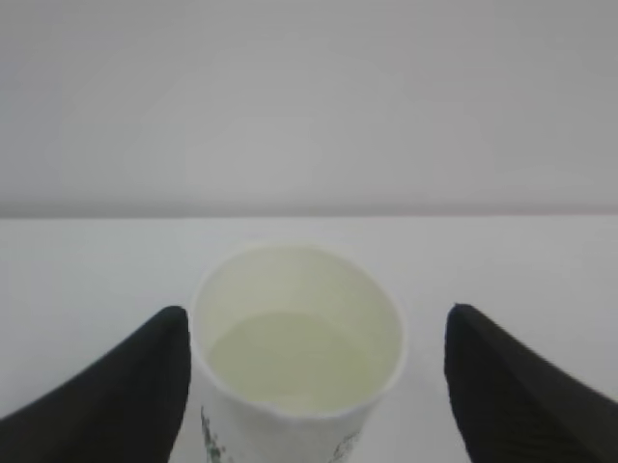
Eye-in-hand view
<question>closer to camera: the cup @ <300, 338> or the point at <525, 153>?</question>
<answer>cup @ <300, 338></answer>
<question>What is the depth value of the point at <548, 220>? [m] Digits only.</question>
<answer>0.505</answer>
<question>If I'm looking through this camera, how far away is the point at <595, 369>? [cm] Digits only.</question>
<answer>33.7</answer>
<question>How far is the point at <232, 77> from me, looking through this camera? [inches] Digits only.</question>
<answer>15.3</answer>
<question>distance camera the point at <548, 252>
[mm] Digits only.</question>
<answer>454</answer>
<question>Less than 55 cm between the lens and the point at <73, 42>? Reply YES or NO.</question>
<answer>YES</answer>
